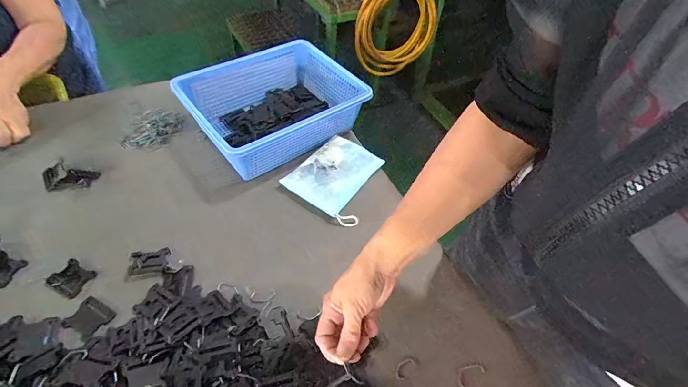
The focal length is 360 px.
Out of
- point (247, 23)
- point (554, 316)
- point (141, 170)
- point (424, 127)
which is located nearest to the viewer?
point (554, 316)

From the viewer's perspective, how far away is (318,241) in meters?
0.575

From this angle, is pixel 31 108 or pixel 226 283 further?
pixel 31 108

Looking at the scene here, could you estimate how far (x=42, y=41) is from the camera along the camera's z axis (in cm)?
80.8

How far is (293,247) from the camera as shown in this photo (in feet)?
1.858

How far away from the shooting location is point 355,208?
0.605 m

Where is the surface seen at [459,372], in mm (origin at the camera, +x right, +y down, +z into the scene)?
(148, 231, 459)

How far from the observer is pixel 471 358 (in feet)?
1.548

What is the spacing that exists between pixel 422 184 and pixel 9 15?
0.919 metres

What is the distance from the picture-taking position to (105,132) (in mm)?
678

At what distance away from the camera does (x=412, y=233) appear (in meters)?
0.376

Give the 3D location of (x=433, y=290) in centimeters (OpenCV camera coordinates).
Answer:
(13.5, 14.5, 53.4)

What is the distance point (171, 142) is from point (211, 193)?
0.165m

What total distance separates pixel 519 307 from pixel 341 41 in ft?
4.704

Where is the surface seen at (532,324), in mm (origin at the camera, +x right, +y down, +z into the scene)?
(196, 136, 370)

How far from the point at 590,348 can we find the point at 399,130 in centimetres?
180.8

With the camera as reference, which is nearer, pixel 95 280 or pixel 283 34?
pixel 95 280

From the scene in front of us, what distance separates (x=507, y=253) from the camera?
0.384 m

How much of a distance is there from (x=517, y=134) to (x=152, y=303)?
0.493m

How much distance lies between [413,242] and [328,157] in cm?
32.2

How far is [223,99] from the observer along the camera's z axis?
28.37 inches

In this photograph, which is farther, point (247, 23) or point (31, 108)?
point (247, 23)

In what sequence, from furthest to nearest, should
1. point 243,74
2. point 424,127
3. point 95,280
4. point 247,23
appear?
1. point 424,127
2. point 247,23
3. point 243,74
4. point 95,280
